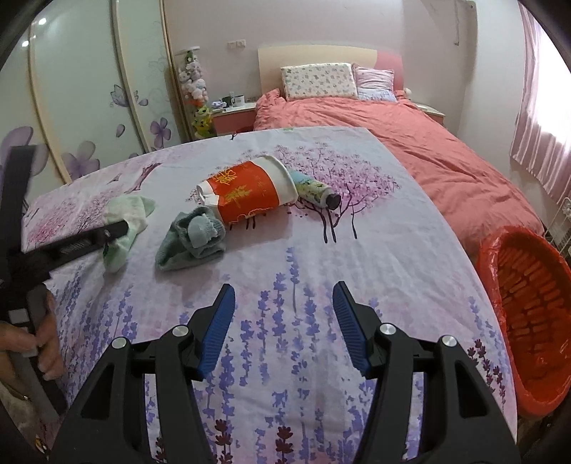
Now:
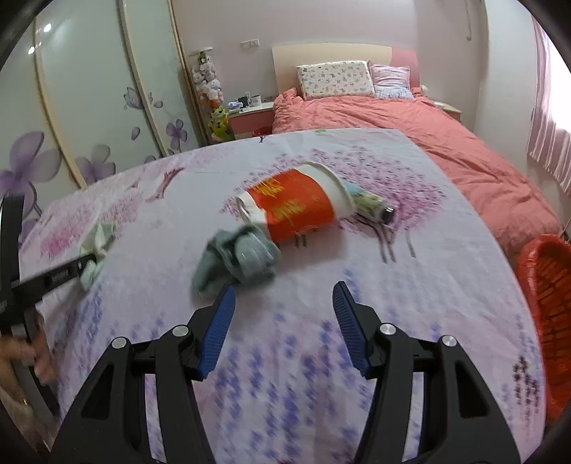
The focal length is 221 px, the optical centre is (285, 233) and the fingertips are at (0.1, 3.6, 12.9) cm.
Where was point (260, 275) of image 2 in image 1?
[208, 249]
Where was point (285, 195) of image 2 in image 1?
[237, 182]
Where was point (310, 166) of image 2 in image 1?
[263, 158]
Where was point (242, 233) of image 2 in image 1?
[197, 214]
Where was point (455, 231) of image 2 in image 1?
[404, 216]
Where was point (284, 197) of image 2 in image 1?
[235, 185]
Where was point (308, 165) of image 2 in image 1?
[262, 157]
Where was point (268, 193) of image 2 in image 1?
[224, 182]
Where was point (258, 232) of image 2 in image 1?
[208, 213]
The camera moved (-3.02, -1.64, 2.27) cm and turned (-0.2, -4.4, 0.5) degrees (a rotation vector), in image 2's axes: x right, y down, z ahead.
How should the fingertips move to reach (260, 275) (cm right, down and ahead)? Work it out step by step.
Match in image 1: (208, 249)
Lens distortion: too large to triangulate
Depth by eye ≈ 17.1 cm
Right of the camera = (x - centre x) · depth / focal length = (260 - 285) · 17.1 / 221 = -1.9 cm
Down from the camera = (y - centre y) · depth / focal length = (275 - 233) · 17.1 / 221 = 3.2 cm
From the fingertips = (right, down, depth) - fingertips = (-1.9, 3.2, 17.1) - (0.1, 3.6, 12.9) = (-2.0, -0.4, 4.2) cm
Between the fingers? no
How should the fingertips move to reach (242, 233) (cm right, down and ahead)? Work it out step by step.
Match in image 1: (197, 214)
Lens distortion: too large to triangulate
Depth by eye ≈ 15.5 cm
Right of the camera = (x - centre x) · depth / focal length = (242 - 285) · 15.5 / 221 = -3.0 cm
Down from the camera = (y - centre y) · depth / focal length = (233 - 233) · 15.5 / 221 = 0.0 cm
From the fingertips = (right, down, depth) - fingertips = (-3.0, 0.0, 15.5) - (0.1, 3.6, 12.9) = (-3.1, -3.6, 2.6) cm
Between the fingers? no
